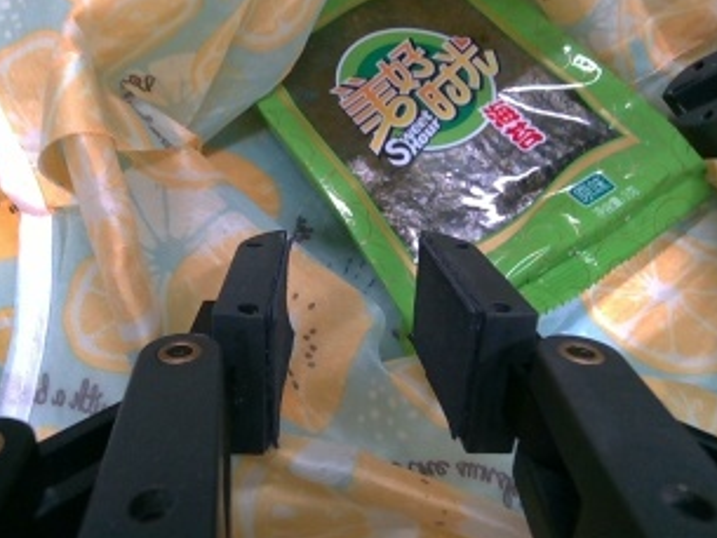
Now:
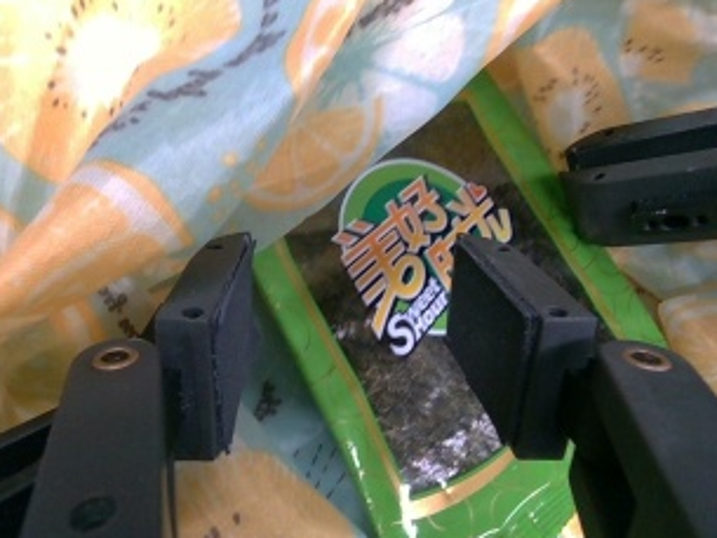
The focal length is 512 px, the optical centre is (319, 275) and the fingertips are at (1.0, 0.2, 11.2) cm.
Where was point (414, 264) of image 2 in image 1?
[406, 102]
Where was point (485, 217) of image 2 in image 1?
[471, 60]
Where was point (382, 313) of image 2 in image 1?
[379, 138]
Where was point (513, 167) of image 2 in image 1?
[496, 16]
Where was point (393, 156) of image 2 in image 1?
[380, 27]
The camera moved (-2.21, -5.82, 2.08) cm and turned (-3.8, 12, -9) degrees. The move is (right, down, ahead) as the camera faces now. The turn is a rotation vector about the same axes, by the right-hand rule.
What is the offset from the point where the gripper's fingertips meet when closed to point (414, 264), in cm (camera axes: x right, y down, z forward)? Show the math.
Same point in image 1: (406, 102)
Lens distortion: small
Corrected for the turn = (406, 102) rotated by (3.8, -12, 9) degrees = (328, 75)
Parallax in y = 75 - 264 = -189 px
Pixels from centre = 75 - 275 = -200 px
Depth = (focal length * move down - pixels from centre * move ahead) / parallax = (512 * (-5.82) - (-200) * 2.08) / (-189) = (-2979.84 - (-416)) / (-189) = -2563.84 / (-189) = 13.6 cm
Right of the camera = (x - centre x) * depth / focal length = (414 - 319) * 13.6 / 512 = 2.5 cm
Down from the camera = (y - centre y) * depth / focal length = (264 - 275) * 13.6 / 512 = -0.3 cm
From the fingertips = (right, down, depth) - fingertips = (2.5, -0.3, 13.6) - (1.0, 0.2, 11.2) = (1.5, -0.5, 2.4) cm
Would closing now pinch that exact spot? no
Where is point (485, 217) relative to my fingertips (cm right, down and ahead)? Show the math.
Same point in image 1: (471, 60)
Lens distortion: small
Corrected for the turn = (471, 60) rotated by (3.8, -12, 9) degrees = (396, 48)
Parallax in y = 48 - 217 = -169 px
Pixels from centre = 48 - 275 = -227 px
Depth = (focal length * move down - pixels from centre * move ahead) / parallax = (512 * (-5.82) - (-227) * 2.08) / (-169) = (-2979.84 - (-472.16)) / (-169) = -2507.68 / (-169) = 14.8 cm
Right of the camera = (x - centre x) * depth / focal length = (485 - 319) * 14.8 / 512 = 4.8 cm
Down from the camera = (y - centre y) * depth / focal length = (217 - 275) * 14.8 / 512 = -1.7 cm
From the fingertips = (right, down, depth) - fingertips = (4.8, -1.7, 14.8) - (1.0, 0.2, 11.2) = (3.8, -1.9, 3.6) cm
Would closing now pinch that exact spot? no
